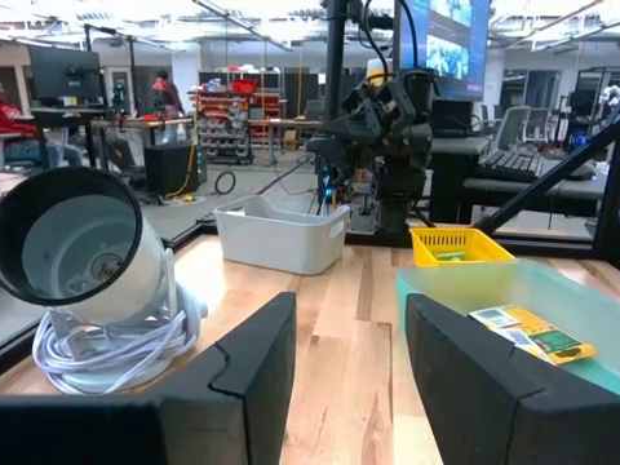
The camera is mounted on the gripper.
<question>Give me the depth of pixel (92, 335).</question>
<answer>approximately 0.379 m</answer>
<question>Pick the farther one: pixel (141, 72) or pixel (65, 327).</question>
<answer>pixel (141, 72)</answer>
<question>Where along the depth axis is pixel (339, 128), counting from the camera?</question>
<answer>approximately 0.615 m</answer>
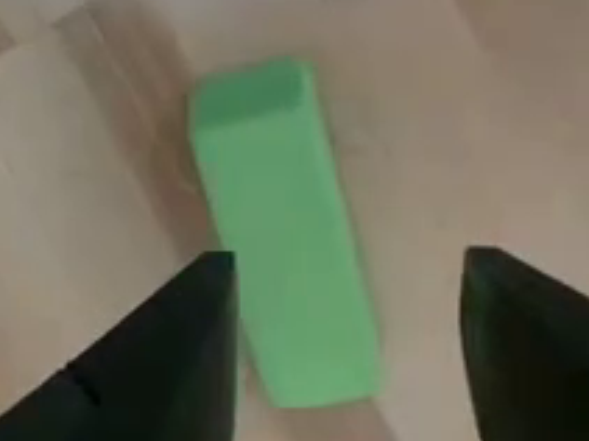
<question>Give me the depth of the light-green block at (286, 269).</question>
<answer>approximately 0.156 m</answer>
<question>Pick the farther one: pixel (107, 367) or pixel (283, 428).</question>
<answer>pixel (283, 428)</answer>
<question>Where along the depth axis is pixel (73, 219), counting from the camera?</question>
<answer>approximately 0.169 m</answer>
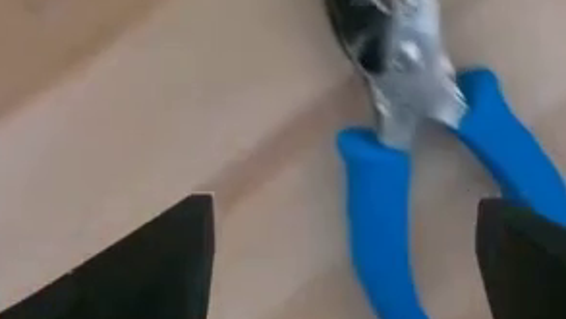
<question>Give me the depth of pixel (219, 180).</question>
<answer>approximately 0.164 m</answer>
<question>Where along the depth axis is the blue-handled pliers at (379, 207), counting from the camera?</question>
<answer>approximately 0.169 m</answer>
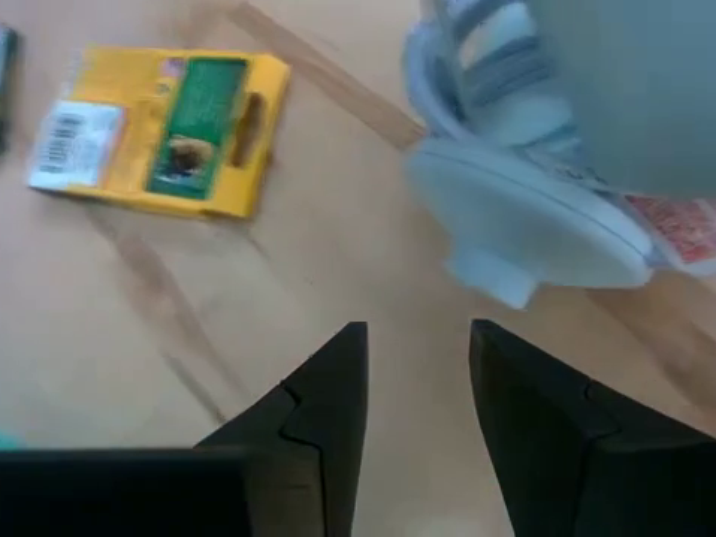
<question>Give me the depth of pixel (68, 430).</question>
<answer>approximately 0.199 m</answer>
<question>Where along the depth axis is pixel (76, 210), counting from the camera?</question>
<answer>approximately 0.226 m</answer>
